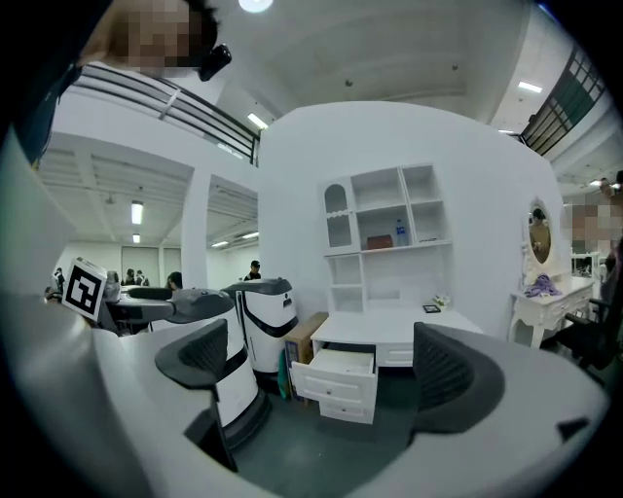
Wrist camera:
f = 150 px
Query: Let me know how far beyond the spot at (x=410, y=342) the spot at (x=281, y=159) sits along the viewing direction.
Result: 1.49 m
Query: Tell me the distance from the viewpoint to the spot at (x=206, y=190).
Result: 1.58 m
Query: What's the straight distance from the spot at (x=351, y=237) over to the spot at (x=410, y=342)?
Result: 0.86 m
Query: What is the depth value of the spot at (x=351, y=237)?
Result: 1.21 m
